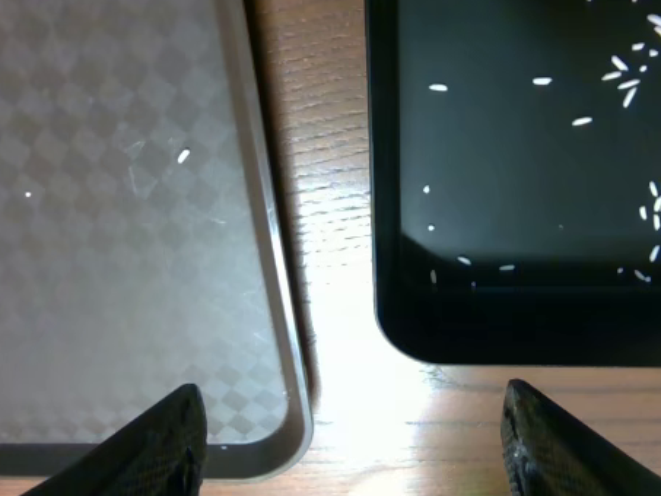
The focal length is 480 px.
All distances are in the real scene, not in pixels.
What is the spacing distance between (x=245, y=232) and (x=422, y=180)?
3.15 inches

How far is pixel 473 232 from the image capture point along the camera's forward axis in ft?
0.650

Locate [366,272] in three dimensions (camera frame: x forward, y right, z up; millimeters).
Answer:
(216, 17, -11)

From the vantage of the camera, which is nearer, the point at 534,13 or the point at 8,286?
the point at 534,13

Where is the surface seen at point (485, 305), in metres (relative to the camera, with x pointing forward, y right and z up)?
(0.203, 0.067, -0.025)

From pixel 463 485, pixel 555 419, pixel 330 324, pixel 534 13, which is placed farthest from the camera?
pixel 463 485

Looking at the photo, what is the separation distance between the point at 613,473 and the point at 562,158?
0.146 metres

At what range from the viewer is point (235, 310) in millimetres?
230

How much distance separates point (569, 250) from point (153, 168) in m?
0.179

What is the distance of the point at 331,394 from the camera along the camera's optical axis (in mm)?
252

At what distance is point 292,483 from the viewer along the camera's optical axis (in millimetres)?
285

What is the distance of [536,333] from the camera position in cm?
18.6

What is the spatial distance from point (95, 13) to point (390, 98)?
115mm

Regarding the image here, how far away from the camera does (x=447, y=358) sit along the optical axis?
0.179 meters

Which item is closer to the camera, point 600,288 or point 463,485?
point 600,288

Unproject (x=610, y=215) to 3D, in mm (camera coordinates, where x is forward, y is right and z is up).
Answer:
(188, 114, 13)

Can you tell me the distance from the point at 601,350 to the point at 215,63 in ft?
0.600

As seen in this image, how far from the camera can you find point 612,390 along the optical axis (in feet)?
0.752

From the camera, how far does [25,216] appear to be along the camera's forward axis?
220 mm

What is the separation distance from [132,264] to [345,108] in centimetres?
12.4

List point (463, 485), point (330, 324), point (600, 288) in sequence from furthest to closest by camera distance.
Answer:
point (463, 485) > point (330, 324) > point (600, 288)

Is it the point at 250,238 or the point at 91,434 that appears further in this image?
the point at 91,434

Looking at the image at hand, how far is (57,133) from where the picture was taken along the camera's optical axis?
0.201 metres
